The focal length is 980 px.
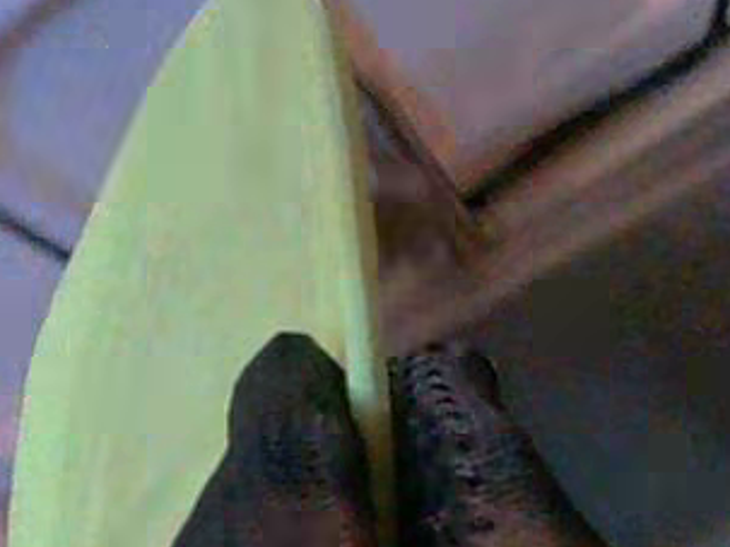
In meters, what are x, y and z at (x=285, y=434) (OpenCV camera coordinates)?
(-0.006, 0.013, 0.076)

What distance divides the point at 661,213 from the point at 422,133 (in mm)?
129

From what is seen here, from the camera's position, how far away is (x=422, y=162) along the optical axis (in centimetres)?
41.5

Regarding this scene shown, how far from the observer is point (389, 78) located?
445 millimetres

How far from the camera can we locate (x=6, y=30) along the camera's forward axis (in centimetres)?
43.1

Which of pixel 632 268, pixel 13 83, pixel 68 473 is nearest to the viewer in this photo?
pixel 68 473

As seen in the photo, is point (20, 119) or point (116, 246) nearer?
point (116, 246)

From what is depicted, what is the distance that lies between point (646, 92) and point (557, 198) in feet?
0.235

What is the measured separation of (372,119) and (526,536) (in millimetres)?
356

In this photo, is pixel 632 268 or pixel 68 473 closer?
pixel 68 473

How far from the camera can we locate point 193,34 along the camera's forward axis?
0.182 m

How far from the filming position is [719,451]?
0.406m

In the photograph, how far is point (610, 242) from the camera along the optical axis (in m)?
0.381

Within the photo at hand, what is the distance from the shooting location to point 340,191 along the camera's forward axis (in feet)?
0.313

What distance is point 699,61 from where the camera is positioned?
1.434 feet

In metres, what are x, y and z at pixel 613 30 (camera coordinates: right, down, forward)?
(0.113, -0.111, 0.451)

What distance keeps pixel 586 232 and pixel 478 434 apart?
0.319 meters

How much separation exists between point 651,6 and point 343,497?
422 millimetres

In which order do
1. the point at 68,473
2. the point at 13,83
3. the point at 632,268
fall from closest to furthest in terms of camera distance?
1. the point at 68,473
2. the point at 632,268
3. the point at 13,83

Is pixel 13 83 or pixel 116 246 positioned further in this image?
pixel 13 83

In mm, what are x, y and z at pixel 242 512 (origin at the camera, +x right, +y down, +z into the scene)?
(-9, 17, 69)

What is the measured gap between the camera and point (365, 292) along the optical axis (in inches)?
3.52

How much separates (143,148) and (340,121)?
0.114 m
